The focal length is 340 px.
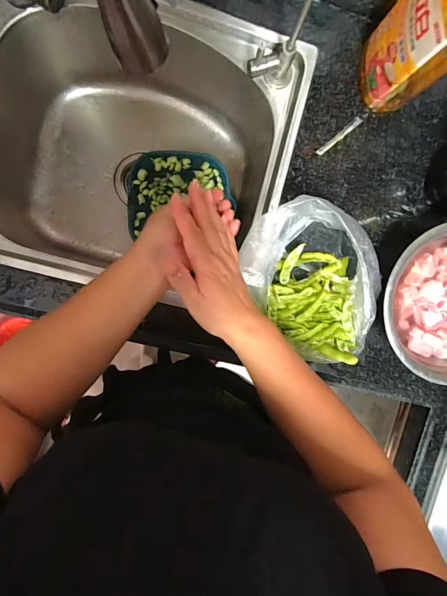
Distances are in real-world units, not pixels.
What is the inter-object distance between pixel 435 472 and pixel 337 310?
1.162 feet

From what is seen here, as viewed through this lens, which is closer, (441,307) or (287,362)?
(287,362)

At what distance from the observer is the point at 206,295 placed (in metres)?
0.34

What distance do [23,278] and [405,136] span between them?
1.952ft

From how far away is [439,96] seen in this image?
0.52 m

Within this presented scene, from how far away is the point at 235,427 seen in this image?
32.9 centimetres

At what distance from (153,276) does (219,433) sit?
0.555 feet

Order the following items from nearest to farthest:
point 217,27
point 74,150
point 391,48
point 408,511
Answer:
point 408,511
point 391,48
point 217,27
point 74,150

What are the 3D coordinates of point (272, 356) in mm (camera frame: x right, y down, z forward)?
(49, 61, 348)

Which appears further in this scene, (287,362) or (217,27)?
(217,27)

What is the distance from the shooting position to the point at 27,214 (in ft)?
2.01

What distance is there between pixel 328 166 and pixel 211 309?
316mm

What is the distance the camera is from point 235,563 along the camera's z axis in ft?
0.77

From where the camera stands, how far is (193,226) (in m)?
0.35

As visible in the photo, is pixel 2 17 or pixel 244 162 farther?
pixel 244 162

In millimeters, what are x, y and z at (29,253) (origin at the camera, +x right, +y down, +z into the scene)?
(-283, -64, 490)

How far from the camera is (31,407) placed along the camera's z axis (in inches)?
11.86

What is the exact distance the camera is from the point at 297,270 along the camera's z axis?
1.716 feet

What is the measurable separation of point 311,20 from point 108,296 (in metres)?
0.48

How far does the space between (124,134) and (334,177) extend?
40.3cm

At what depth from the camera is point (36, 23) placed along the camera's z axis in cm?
47.6

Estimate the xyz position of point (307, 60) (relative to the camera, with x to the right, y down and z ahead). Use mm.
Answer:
(116, -330, 493)

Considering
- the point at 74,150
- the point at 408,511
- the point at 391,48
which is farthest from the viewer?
the point at 74,150
